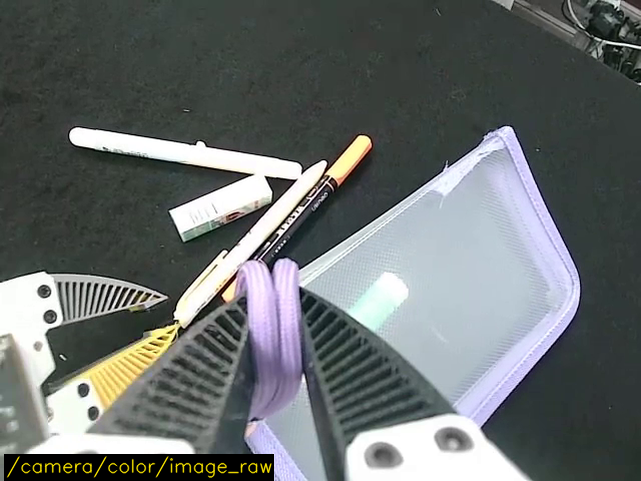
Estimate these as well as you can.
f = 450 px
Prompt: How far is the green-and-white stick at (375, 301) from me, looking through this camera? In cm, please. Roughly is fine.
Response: About 27 cm.

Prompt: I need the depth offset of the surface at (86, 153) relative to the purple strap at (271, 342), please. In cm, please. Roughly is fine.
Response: About 17 cm.

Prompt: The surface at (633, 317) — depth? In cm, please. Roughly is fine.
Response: About 28 cm.

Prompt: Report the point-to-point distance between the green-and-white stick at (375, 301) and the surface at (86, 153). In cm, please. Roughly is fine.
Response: About 21 cm.

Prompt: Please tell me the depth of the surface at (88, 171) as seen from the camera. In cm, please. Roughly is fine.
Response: About 29 cm.

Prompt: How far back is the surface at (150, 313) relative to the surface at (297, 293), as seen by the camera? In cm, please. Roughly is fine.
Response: About 13 cm.

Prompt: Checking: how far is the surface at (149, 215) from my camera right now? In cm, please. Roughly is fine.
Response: About 28 cm.

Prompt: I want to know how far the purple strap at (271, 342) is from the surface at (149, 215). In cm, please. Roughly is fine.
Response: About 19 cm.

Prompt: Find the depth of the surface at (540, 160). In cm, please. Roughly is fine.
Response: About 32 cm.

